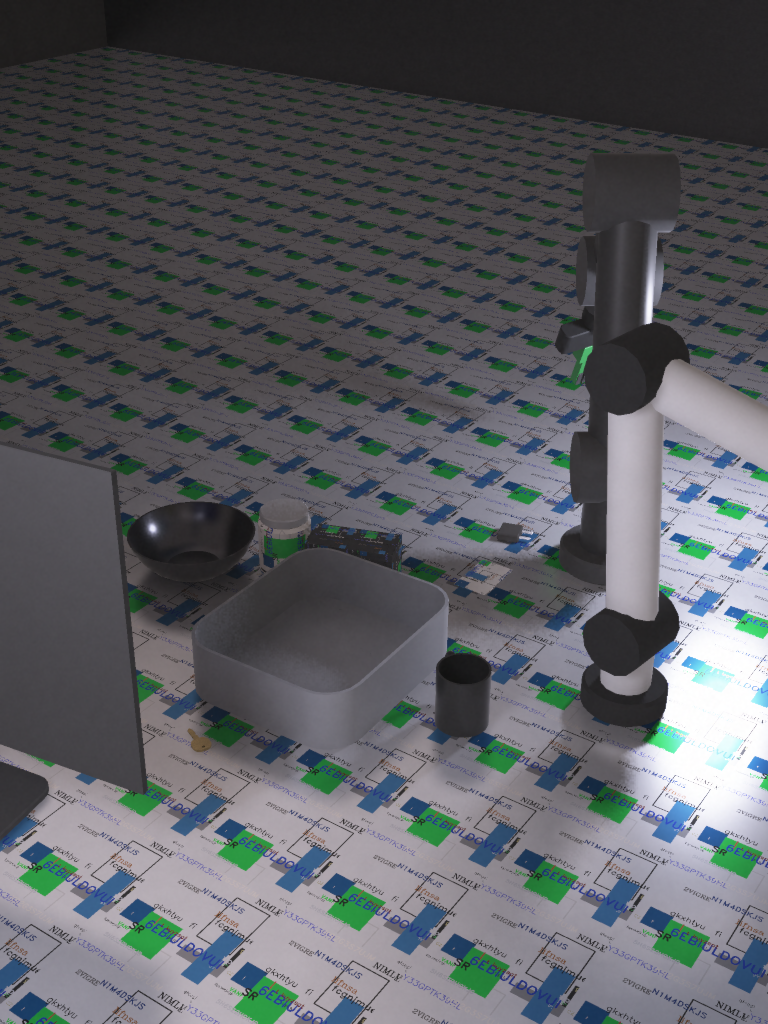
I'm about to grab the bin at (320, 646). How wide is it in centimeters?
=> about 29 cm
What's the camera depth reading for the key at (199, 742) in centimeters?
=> about 168 cm
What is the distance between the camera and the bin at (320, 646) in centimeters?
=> about 186 cm
